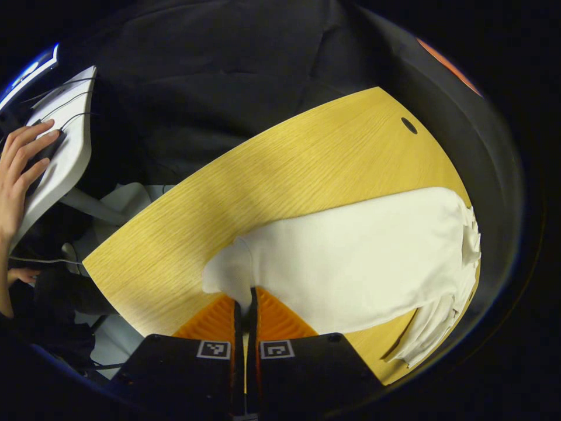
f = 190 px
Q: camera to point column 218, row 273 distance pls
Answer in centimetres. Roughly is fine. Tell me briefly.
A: Point column 218, row 273 lies at roughly 13 centimetres from the camera.
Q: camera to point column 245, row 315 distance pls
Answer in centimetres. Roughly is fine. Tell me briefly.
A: Point column 245, row 315 lies at roughly 10 centimetres from the camera.
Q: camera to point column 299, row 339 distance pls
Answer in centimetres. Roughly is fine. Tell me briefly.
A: Point column 299, row 339 lies at roughly 7 centimetres from the camera.
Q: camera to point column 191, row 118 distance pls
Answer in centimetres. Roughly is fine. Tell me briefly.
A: Point column 191, row 118 lies at roughly 58 centimetres from the camera.
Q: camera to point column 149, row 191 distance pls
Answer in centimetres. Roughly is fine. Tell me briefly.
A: Point column 149, row 191 lies at roughly 88 centimetres from the camera.
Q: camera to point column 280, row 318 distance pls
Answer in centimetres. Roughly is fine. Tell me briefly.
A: Point column 280, row 318 lies at roughly 10 centimetres from the camera.
